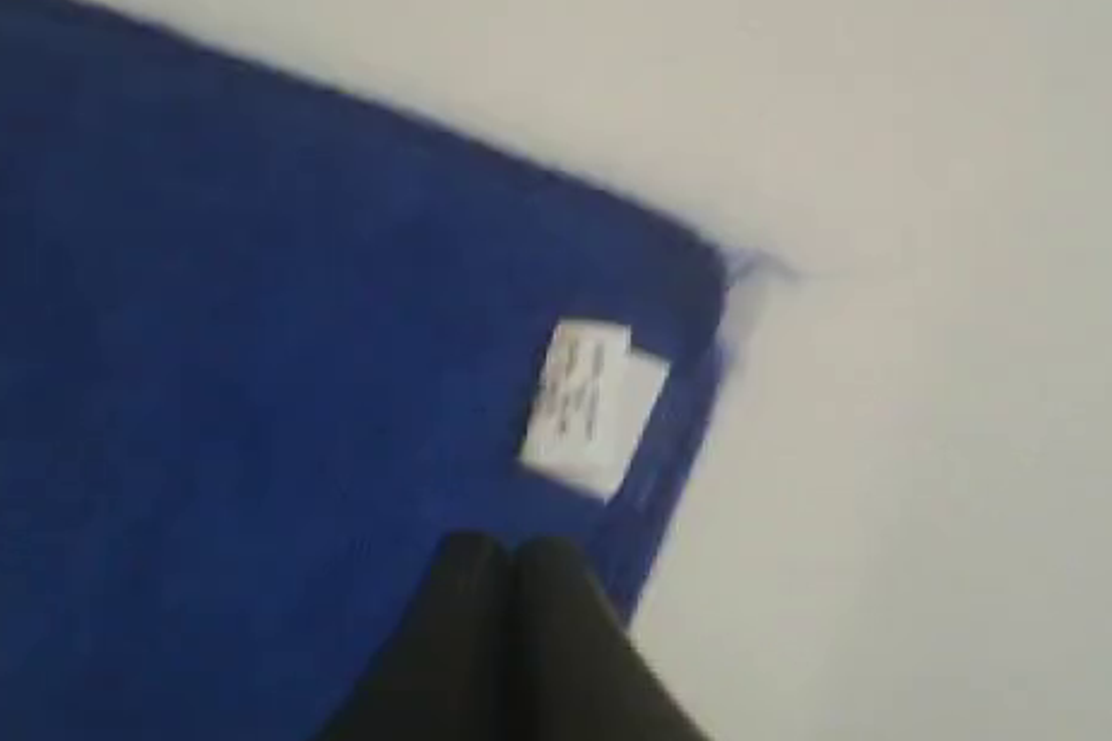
[INFO] object width the white tag: 2 centimetres.
[INFO] the cloth at (x=140, y=338) depth: 22 centimetres.
[INFO] the white tag overall length: 3 centimetres.
